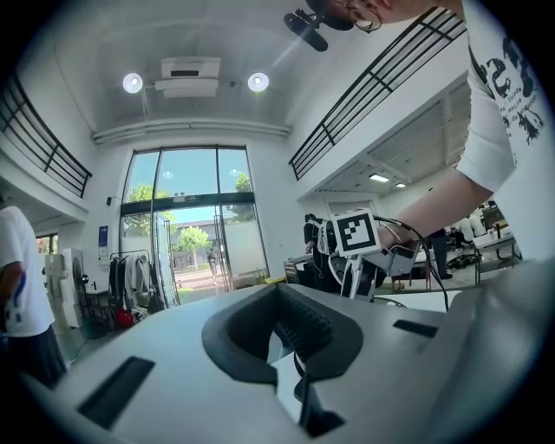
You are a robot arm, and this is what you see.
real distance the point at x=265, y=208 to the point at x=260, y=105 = 3.60 m
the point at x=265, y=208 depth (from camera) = 3.93 m
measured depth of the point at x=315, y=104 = 3.18 m
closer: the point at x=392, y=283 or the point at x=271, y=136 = The point at x=392, y=283
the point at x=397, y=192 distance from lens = 5.19 m
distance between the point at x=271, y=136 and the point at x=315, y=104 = 2.05 m
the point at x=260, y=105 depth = 3.61 m
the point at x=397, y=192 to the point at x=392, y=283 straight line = 5.75 m
